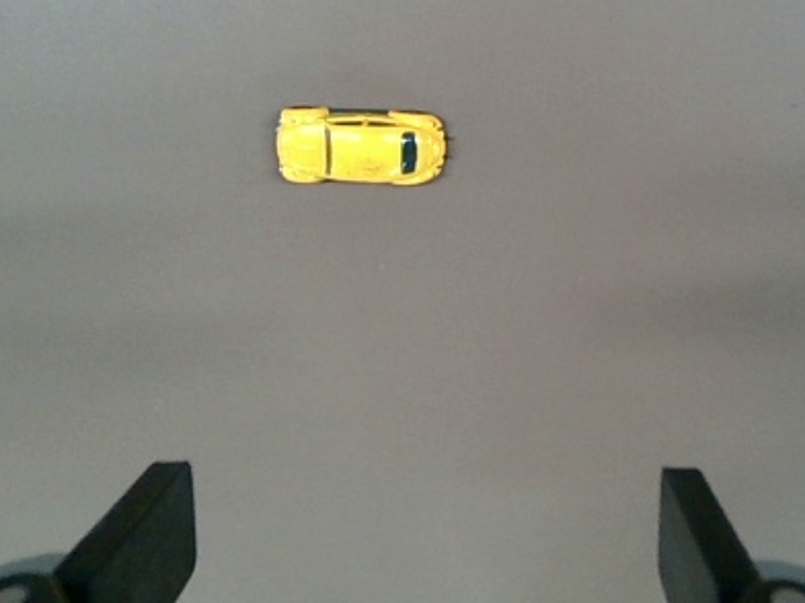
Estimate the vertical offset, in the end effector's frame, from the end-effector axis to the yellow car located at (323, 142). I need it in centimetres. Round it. The gripper should go 5cm up.
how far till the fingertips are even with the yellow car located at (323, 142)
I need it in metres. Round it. It's 0.33m.
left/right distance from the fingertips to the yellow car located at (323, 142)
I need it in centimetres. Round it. 8cm to the left, approximately.
